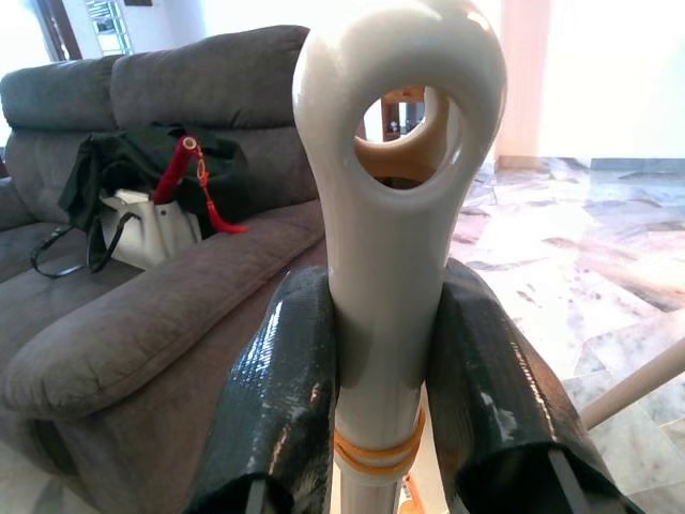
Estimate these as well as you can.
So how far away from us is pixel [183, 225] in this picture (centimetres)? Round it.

96 centimetres

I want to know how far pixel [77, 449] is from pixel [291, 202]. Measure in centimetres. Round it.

62 centimetres

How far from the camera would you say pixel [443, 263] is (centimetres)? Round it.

7 centimetres

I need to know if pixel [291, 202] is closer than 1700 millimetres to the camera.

yes

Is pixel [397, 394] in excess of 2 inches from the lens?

yes

